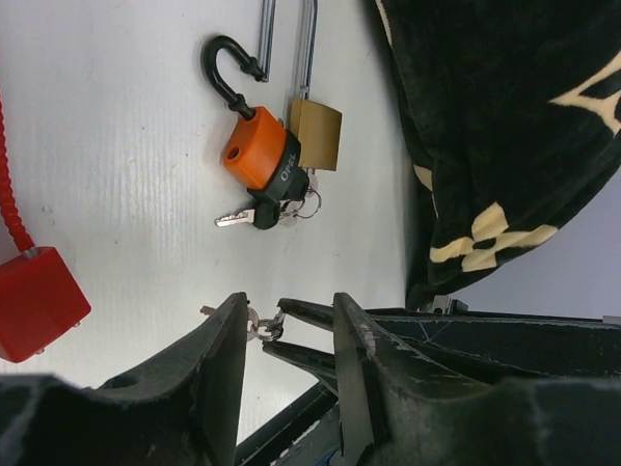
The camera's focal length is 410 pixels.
Q: To avoid a collision with the small silver key located at 245,217, should the gripper sidestep left or right?
A: right
Q: Judging by the photo, are the gripper fingertips left of the orange padlock located at 262,153 or right of it?
A: right
